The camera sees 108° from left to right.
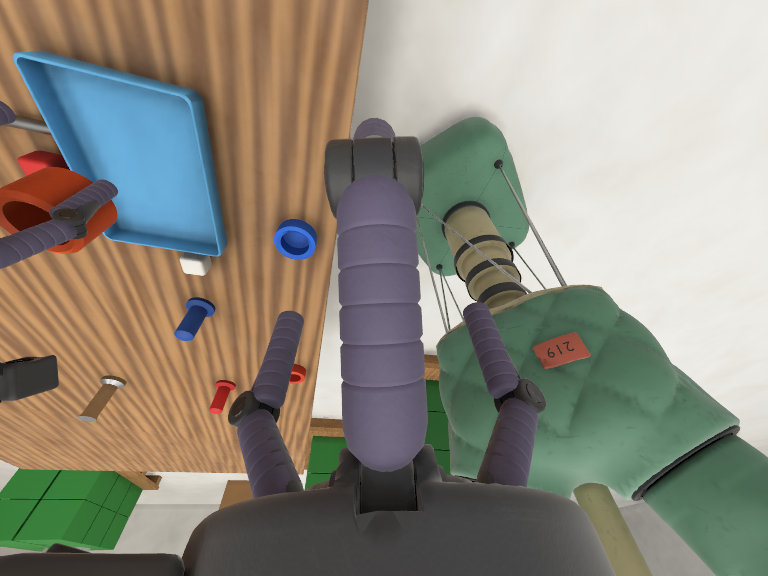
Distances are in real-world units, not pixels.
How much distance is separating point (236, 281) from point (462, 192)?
0.79 meters

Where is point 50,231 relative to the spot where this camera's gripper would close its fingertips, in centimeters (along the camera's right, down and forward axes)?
(-20.3, -2.7, 3.7)

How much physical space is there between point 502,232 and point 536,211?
0.998 feet

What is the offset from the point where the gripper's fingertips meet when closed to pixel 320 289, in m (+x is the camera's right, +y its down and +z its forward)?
(-0.100, 0.010, 0.309)

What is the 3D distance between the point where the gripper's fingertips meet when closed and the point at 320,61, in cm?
23.3

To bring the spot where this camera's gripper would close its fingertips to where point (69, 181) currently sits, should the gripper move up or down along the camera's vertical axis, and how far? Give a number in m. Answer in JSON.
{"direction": "up", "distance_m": 0.070}

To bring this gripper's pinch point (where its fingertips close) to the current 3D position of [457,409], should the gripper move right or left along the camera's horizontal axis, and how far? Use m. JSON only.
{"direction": "right", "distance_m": 0.123}

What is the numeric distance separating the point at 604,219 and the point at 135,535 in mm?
7882

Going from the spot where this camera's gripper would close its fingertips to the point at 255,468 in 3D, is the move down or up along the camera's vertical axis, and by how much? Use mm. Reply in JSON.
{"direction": "down", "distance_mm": 66}

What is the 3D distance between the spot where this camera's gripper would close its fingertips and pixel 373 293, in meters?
0.09

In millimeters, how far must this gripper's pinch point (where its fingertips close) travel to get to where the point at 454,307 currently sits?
1584

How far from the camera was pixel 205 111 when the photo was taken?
0.27 metres

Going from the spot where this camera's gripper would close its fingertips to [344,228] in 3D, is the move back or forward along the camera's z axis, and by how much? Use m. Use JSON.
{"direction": "back", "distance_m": 0.088}

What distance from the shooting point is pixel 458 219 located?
36.52 inches

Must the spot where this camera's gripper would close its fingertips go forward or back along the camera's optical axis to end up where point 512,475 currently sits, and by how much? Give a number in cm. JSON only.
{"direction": "back", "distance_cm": 4.9}

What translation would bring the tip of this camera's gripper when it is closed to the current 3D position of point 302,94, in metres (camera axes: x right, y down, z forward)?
(-0.076, -0.177, 0.132)

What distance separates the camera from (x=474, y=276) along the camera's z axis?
76.1 centimetres

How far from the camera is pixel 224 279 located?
42.0cm

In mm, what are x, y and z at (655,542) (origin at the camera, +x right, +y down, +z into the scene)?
(6492, 6085, 6638)

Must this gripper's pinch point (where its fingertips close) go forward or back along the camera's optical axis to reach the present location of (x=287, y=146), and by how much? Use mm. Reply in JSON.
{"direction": "forward", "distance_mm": 163}
